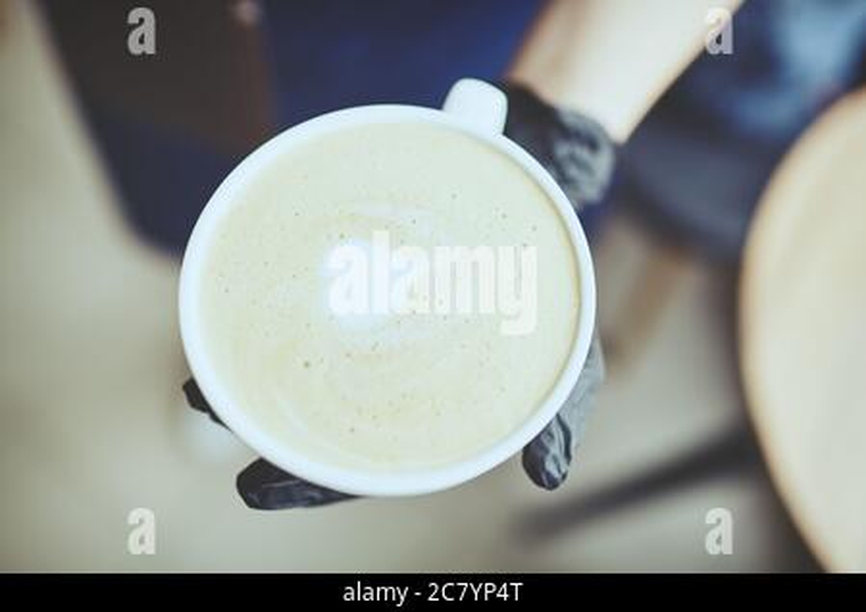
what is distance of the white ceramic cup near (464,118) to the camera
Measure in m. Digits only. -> 0.360
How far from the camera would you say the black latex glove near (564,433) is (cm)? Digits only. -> 38.5
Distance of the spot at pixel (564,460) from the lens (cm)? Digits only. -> 38.9
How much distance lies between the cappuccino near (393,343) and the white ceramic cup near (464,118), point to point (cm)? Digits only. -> 6.2
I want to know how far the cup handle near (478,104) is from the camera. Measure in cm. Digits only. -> 36.4
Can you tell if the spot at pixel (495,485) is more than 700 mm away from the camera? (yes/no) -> No
